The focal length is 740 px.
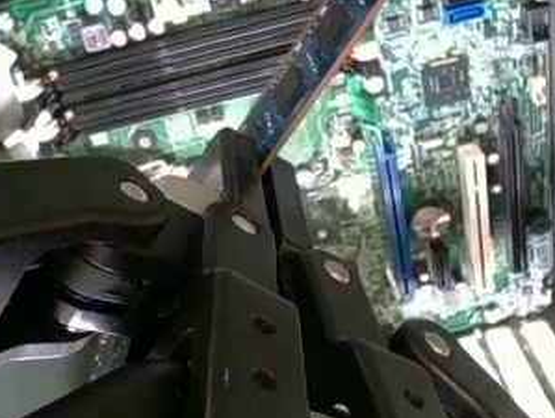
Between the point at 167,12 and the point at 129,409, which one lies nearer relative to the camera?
the point at 129,409

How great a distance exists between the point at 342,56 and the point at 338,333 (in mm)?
60

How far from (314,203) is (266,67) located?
8.1 cm

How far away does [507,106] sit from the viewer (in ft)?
1.163

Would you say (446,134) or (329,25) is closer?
(329,25)

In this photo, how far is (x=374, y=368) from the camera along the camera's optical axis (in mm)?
95

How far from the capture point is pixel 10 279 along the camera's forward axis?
0.093 m

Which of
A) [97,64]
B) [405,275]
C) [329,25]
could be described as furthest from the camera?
[405,275]

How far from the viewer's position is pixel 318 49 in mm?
149

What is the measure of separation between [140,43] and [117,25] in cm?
1.3

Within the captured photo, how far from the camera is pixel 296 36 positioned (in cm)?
33.0

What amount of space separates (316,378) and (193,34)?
0.248 meters

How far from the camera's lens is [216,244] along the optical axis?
0.365 ft

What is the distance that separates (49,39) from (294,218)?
0.753 ft

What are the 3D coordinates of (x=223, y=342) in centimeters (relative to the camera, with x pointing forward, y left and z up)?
(8.5, 0.6, -1.5)

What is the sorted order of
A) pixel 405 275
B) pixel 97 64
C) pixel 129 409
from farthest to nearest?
pixel 405 275 > pixel 97 64 > pixel 129 409

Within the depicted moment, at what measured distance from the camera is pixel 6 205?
0.090 metres

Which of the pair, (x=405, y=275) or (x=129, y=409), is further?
(x=405, y=275)

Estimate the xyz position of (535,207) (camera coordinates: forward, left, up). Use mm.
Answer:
(396, -134, 1)

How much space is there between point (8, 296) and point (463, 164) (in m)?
0.303

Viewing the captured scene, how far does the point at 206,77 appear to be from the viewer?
0.336 meters

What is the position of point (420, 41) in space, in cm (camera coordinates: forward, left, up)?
(34.3, -6.5, 7.7)

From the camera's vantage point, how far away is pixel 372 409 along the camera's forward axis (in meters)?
0.088
